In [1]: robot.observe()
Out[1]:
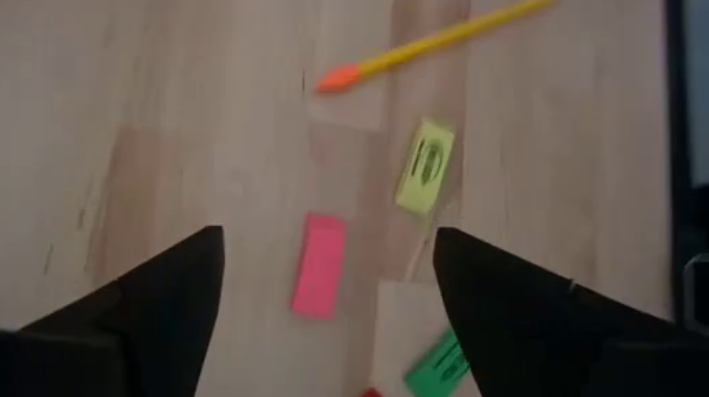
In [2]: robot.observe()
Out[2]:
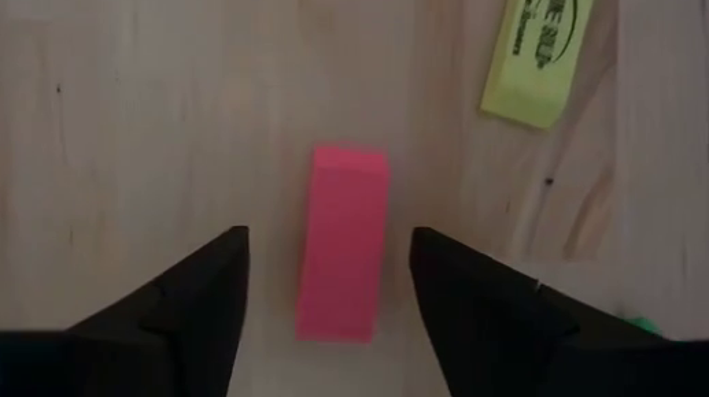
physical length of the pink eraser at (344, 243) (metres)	0.049
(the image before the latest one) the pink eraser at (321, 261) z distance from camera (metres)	0.226
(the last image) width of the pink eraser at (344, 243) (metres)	0.020
